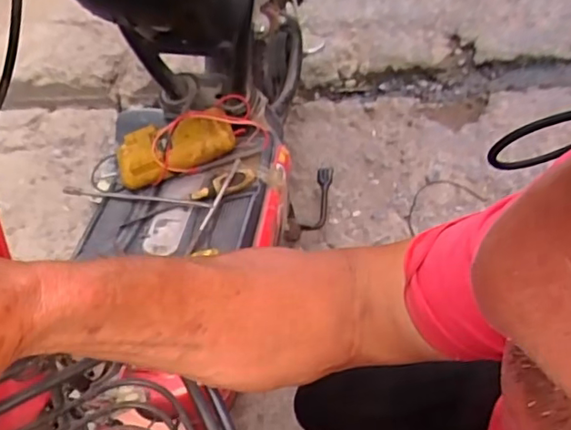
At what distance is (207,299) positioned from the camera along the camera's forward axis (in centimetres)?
32.4

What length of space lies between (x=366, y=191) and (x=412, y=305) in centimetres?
103.7

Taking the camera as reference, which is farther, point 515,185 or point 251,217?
point 515,185

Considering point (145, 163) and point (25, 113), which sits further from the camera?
point (25, 113)

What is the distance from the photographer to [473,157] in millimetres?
1382

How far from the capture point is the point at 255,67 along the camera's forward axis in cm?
125.8

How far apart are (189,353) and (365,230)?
40.05 inches

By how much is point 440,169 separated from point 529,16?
737 mm

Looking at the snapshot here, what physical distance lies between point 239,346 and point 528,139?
1.267 m

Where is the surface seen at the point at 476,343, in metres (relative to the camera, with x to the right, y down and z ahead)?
(0.116, 0.078, 0.346)

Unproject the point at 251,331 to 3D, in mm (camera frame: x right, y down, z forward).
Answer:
(-20, 69, 340)

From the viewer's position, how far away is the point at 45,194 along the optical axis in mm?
1456

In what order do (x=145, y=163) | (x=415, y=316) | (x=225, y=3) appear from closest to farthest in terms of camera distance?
(x=415, y=316) < (x=225, y=3) < (x=145, y=163)

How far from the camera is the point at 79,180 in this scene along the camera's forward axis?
149.5cm

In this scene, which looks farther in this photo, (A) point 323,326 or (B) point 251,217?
(B) point 251,217

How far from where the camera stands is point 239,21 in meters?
0.848

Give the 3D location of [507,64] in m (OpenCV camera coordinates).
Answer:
(0.637, -0.431, 1.630)

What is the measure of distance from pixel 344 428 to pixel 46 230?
0.964 m

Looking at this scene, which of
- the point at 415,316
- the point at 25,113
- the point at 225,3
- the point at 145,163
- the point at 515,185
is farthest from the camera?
the point at 25,113

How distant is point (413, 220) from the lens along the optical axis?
1305 millimetres

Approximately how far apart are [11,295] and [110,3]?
586 millimetres

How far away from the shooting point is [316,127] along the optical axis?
1.513 m

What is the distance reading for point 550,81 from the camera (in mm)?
1544
